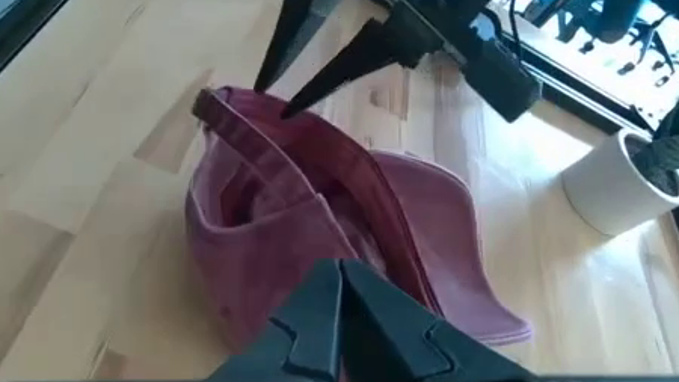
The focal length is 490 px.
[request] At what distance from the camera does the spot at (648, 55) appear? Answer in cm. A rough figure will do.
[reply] 365 cm
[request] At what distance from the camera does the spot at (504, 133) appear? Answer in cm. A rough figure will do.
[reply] 59 cm
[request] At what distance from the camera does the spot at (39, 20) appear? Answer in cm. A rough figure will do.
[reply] 35 cm
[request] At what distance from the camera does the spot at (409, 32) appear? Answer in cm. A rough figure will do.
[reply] 22 cm
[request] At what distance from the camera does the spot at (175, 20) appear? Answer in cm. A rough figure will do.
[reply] 42 cm
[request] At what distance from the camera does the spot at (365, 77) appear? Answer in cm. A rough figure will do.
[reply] 52 cm
